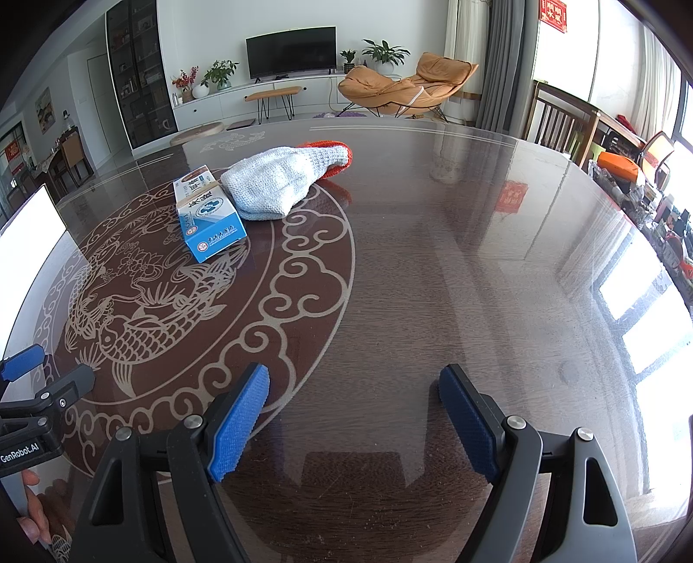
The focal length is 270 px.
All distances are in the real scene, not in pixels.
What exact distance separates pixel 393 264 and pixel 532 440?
13.0 cm

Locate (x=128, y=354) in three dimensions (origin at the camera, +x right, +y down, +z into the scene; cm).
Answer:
(-14.2, 4.5, 12.5)

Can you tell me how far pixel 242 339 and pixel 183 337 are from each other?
40 mm

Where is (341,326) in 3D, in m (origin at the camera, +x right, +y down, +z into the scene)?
(-0.003, 0.024, 0.139)

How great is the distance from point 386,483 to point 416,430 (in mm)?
28

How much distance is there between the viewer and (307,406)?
112 mm

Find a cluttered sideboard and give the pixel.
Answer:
(650, 203)

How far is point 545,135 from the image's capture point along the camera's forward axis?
55.99 inches

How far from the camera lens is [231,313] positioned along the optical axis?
0.479 ft

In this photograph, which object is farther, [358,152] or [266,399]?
[358,152]

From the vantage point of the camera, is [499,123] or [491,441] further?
[499,123]

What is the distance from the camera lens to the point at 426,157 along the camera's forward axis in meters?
0.286

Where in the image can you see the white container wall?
(30, 221)

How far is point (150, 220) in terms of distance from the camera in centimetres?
22.4

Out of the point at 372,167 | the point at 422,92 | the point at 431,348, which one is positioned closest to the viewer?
the point at 431,348

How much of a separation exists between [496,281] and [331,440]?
0.458ft

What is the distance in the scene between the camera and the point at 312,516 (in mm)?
77

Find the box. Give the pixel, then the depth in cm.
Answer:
(207, 214), 16.7 cm

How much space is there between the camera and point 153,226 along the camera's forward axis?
216 millimetres

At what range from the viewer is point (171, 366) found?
12.2 centimetres
